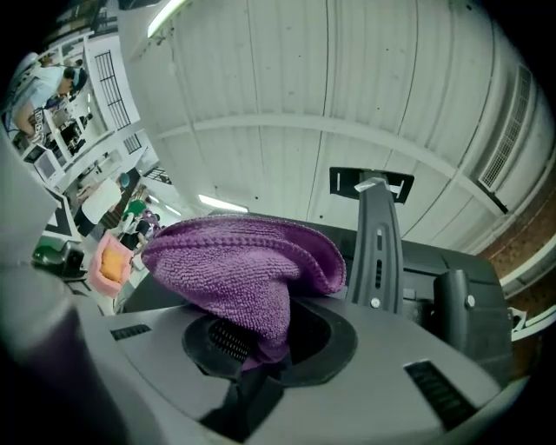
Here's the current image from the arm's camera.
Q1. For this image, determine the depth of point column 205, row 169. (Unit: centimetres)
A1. 230.7 cm.

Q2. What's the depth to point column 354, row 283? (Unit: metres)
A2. 0.148 m.

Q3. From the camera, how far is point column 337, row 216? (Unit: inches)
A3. 72.2 in.

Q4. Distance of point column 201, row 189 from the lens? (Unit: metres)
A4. 2.895 m.

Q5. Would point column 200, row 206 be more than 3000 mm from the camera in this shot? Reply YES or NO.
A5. YES.

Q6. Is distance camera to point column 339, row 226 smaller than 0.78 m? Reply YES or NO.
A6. NO.

